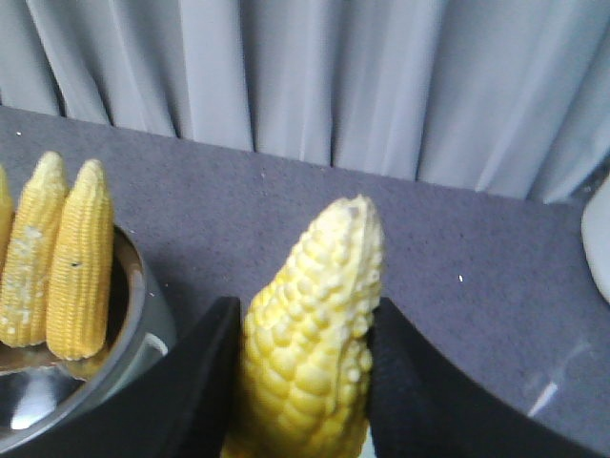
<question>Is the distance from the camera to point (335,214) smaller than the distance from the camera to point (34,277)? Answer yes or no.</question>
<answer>yes</answer>
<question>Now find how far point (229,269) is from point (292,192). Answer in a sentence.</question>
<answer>Point (292,192) and point (229,269) sit about 15.8 centimetres from each other.</answer>
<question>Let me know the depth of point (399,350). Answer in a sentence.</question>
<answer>Point (399,350) appears at a camera distance of 8.8 centimetres.</answer>
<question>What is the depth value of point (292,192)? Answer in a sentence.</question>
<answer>Point (292,192) appears at a camera distance of 67.3 centimetres.</answer>
